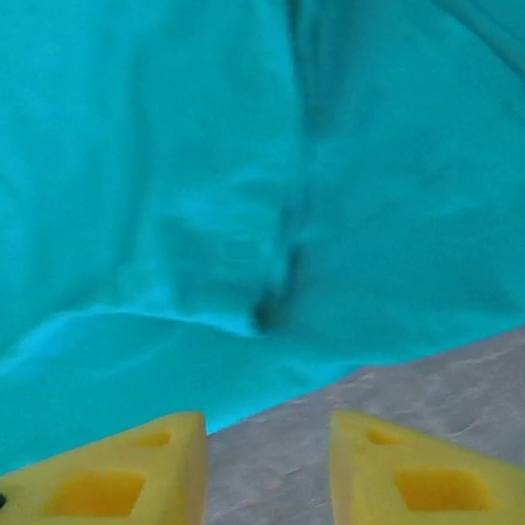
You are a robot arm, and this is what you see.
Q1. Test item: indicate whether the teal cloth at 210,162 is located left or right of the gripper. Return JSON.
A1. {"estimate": "left"}

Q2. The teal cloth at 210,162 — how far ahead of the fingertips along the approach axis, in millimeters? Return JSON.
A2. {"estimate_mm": 133}

